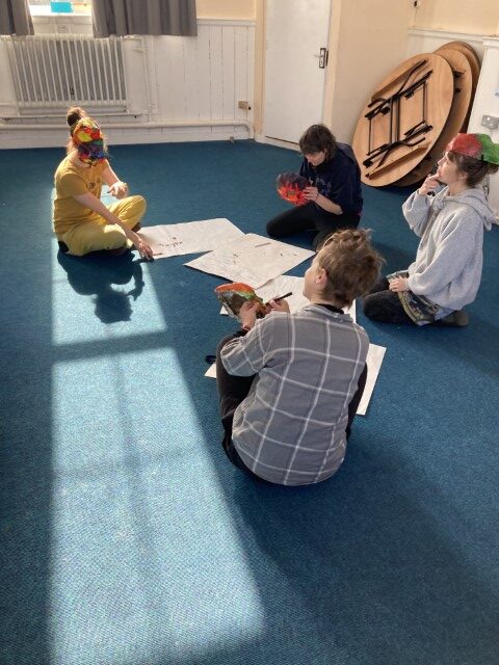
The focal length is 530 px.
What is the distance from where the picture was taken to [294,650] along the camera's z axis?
1.16 metres

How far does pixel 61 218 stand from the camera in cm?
274

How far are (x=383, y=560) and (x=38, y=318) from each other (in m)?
1.66

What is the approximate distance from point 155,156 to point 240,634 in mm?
4057

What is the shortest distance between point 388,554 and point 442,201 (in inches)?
57.1

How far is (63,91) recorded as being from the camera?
4.45 metres

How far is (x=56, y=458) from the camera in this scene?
5.23 feet

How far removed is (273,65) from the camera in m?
4.67

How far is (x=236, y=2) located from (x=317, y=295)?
14.2 ft

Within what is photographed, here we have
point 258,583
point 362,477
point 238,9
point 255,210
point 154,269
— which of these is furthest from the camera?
point 238,9

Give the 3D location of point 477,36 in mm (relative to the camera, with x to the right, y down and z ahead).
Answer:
(1559, -2021, 3629)

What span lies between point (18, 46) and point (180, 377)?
3685 mm

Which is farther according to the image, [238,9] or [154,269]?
[238,9]

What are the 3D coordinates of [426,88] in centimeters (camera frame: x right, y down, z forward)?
(126, -174, 379)

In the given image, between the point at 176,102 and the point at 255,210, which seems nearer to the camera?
the point at 255,210

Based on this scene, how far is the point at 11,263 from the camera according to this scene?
2.72 metres

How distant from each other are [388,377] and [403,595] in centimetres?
85

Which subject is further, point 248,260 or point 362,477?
point 248,260

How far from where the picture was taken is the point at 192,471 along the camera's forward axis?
1572 millimetres

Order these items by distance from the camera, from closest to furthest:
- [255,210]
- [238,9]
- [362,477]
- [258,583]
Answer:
[258,583], [362,477], [255,210], [238,9]

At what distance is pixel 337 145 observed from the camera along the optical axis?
2.76m

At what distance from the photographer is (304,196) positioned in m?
2.76

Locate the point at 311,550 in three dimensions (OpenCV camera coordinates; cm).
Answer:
(16, 56, 137)
